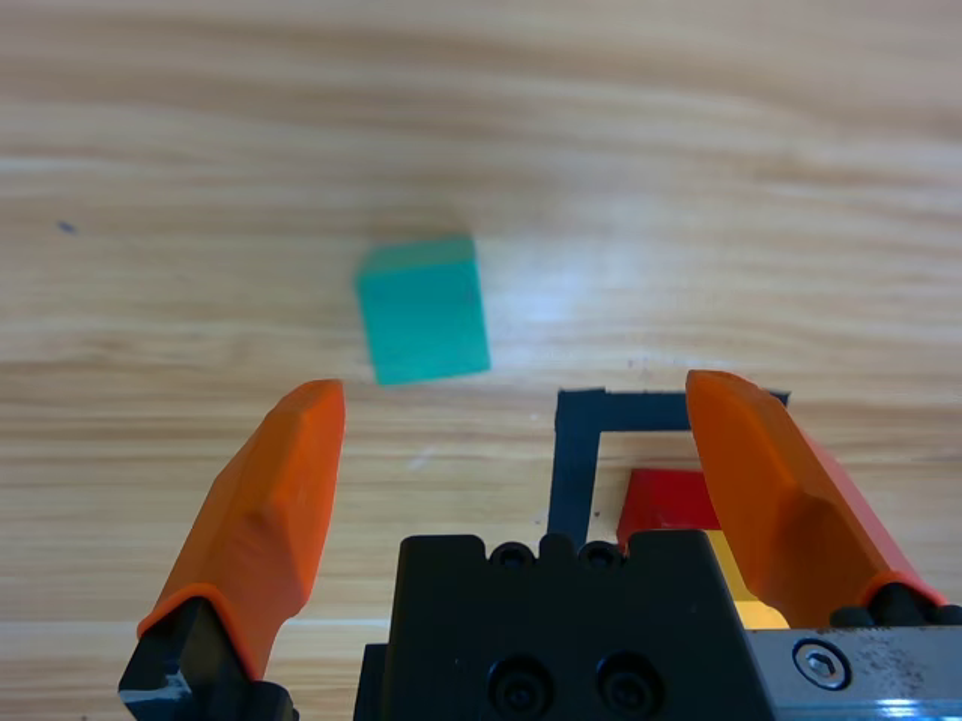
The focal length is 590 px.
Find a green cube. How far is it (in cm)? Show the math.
Location: (418, 289)
Opposite edges: (363, 320), (480, 301)
Apparent size = sqrt((480 - 363)^2 + (320 - 301)^2) = 119 px
True size ≈ 3.9 cm
Depth = focal length * true size / apparent size = 590 * 3.9 / 119 = 19.3 cm
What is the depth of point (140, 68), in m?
0.198
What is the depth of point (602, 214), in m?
0.224
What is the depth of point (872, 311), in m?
0.245
